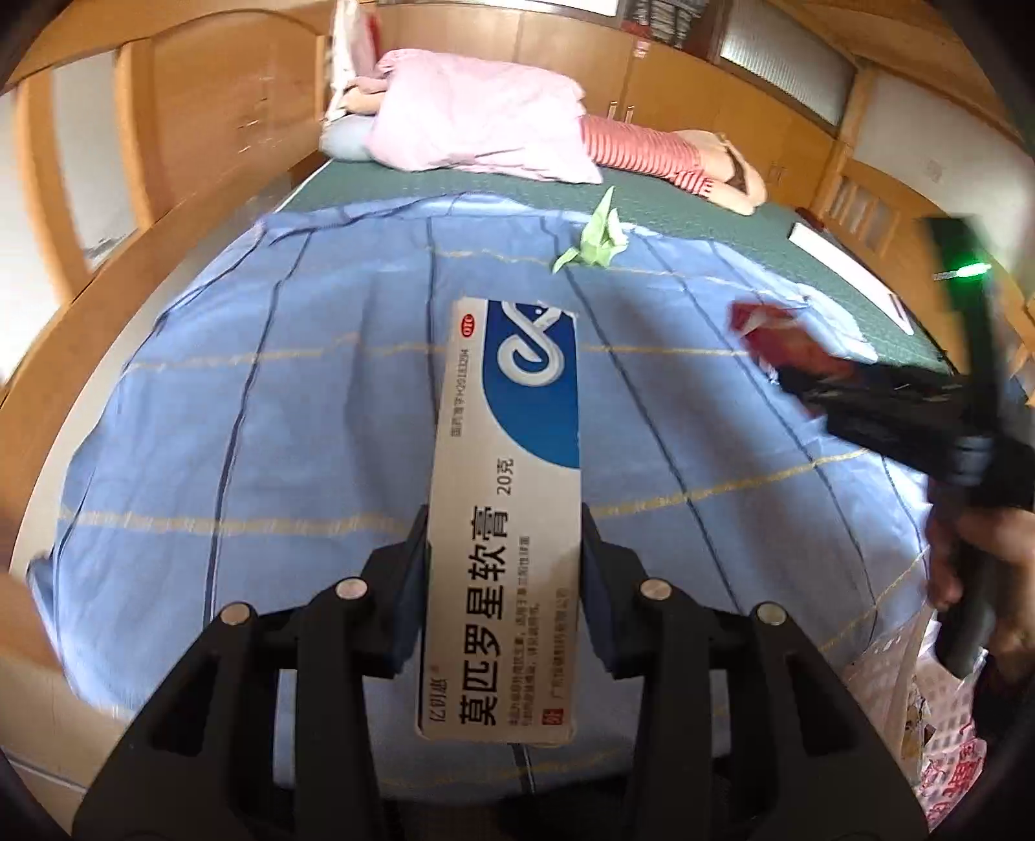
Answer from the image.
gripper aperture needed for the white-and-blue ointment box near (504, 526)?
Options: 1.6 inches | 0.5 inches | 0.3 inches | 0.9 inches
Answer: 1.6 inches
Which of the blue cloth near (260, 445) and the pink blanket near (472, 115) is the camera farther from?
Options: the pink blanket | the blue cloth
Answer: the pink blanket
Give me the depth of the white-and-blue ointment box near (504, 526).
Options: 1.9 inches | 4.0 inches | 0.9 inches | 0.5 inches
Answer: 4.0 inches
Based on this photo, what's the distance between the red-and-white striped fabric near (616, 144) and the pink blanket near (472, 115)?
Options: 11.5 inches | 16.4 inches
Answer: 16.4 inches
